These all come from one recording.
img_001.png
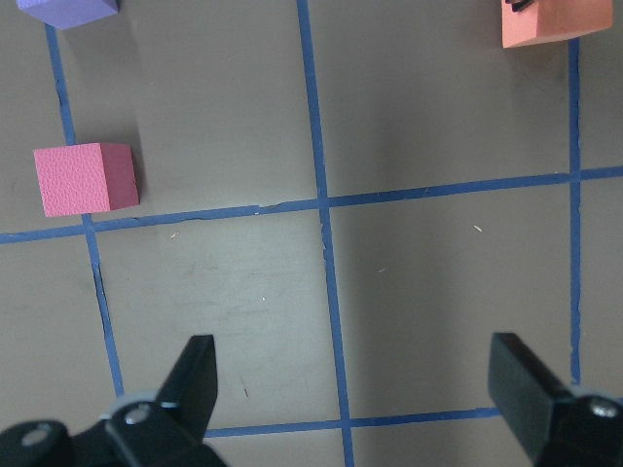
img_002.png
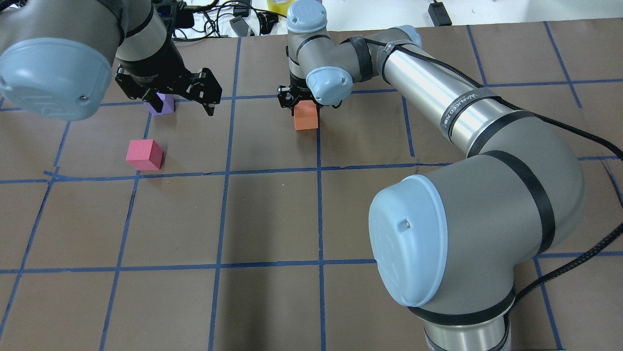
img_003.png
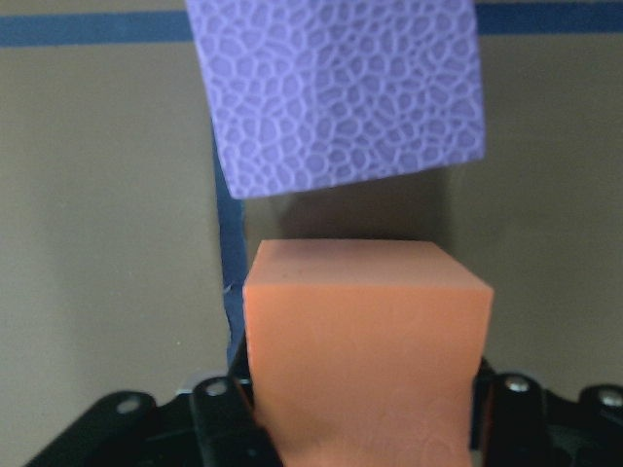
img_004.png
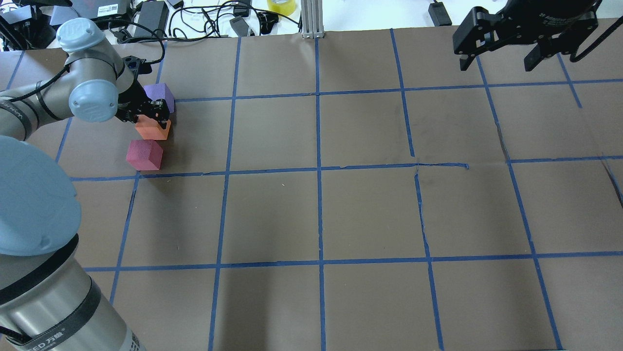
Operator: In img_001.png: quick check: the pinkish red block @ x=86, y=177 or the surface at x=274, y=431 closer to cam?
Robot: The pinkish red block @ x=86, y=177.
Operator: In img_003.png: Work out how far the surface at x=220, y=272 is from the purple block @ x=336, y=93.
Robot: 98 millimeters.
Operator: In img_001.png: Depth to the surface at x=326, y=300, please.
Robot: 461 millimeters.
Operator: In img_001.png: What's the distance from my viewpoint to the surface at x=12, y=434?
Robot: 92 millimeters.
